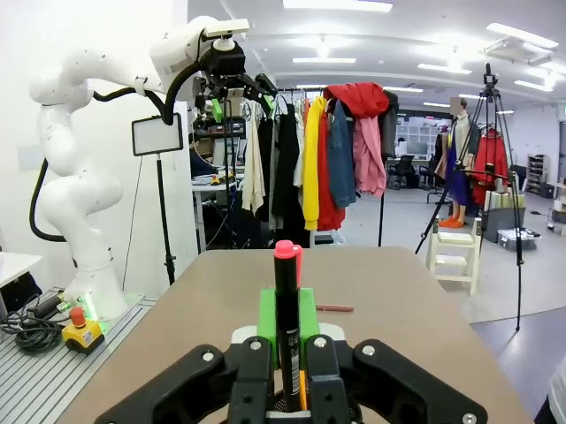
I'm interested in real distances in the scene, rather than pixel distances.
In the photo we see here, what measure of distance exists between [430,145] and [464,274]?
11.237ft

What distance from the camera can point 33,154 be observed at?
1671mm

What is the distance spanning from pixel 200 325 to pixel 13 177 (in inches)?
76.77

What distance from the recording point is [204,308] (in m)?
0.602

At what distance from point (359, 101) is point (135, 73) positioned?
146.0cm

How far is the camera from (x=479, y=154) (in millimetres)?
3622

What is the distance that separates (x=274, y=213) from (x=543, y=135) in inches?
249.08

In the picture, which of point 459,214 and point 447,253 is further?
point 459,214

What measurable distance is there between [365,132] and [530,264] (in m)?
2.452

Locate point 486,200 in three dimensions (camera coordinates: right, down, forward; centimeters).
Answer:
(251.8, -25.6, 342.9)

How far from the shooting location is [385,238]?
12.254ft

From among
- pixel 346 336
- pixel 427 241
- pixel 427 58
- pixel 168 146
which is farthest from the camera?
pixel 427 58

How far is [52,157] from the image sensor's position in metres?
0.684

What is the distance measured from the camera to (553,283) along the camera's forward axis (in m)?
2.210

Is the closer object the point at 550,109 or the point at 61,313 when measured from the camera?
the point at 61,313

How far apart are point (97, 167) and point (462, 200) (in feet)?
14.746

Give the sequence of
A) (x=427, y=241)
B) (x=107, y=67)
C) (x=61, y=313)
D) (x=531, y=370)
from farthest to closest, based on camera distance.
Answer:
(x=427, y=241) → (x=531, y=370) → (x=61, y=313) → (x=107, y=67)

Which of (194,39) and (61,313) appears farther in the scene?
(61,313)

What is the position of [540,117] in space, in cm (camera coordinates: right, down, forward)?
(527.7, -212.9, 482.1)

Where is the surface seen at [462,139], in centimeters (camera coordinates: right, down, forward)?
(261.1, -120.7, 409.9)

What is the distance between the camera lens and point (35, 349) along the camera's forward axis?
593 millimetres

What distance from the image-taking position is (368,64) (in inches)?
200.38

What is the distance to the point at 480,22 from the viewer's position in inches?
115.99
